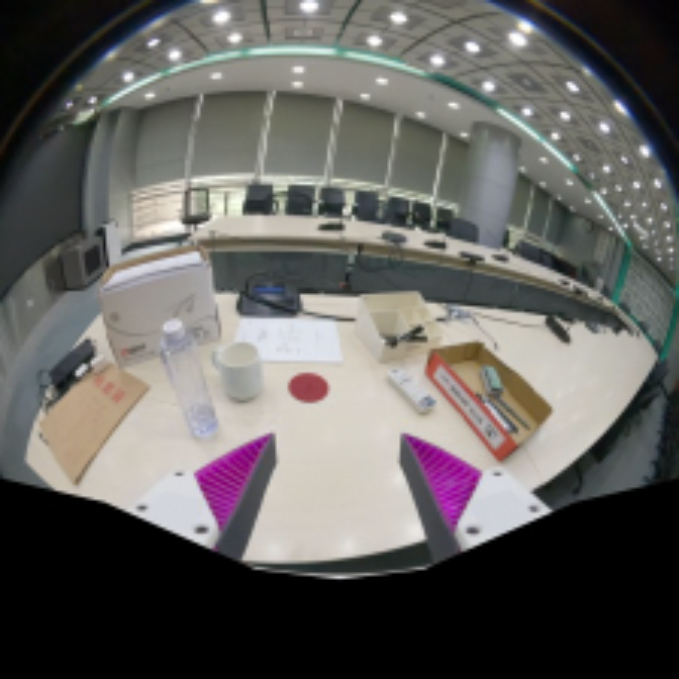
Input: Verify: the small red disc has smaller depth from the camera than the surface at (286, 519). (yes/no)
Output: no
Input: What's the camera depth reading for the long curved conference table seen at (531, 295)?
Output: 3.052 metres
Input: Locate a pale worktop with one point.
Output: (334, 425)
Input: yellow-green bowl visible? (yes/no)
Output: no
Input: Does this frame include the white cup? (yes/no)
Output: yes
